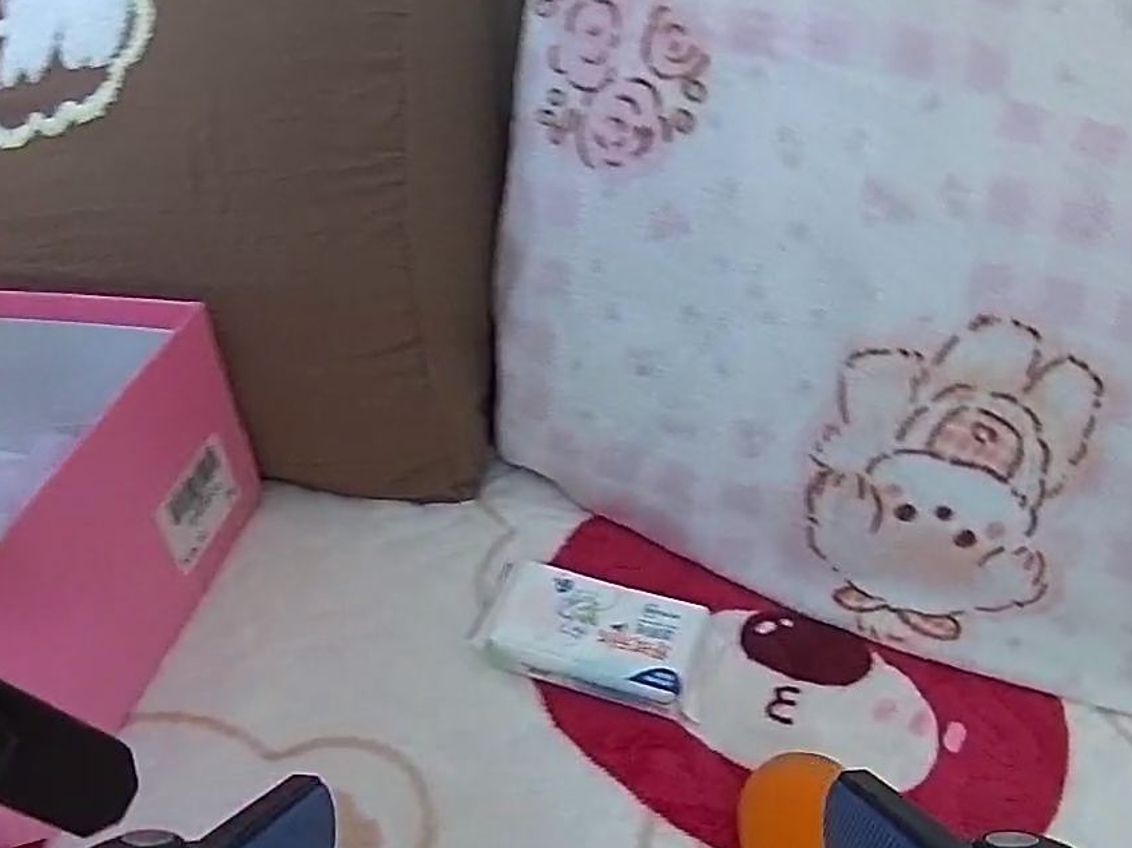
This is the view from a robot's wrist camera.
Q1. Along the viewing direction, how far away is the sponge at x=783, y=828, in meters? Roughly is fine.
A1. 0.31 meters.

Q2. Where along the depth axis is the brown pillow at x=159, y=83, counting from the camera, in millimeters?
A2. 348 millimeters.

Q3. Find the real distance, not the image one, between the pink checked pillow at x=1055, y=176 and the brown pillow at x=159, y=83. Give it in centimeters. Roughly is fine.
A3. 34 centimeters.

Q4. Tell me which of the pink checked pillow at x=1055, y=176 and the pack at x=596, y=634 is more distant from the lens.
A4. The pack.

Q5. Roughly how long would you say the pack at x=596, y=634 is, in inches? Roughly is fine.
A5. 3 inches.

